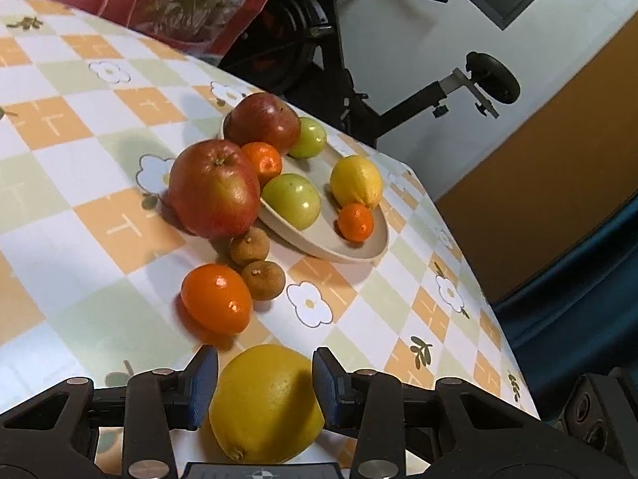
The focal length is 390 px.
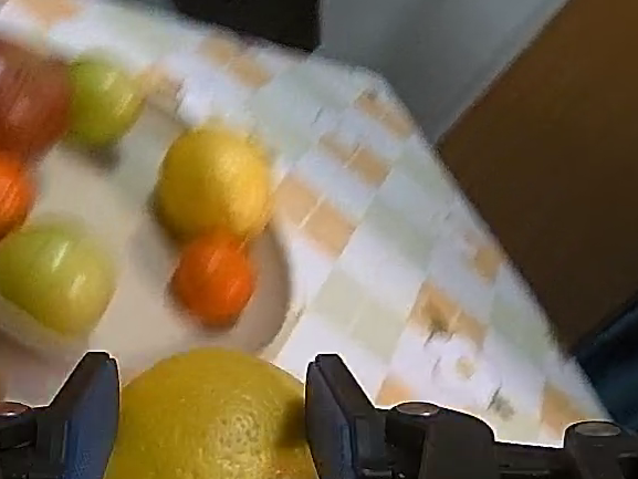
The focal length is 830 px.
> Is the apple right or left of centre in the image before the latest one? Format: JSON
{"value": "left"}
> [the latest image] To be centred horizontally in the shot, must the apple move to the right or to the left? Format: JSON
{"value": "right"}
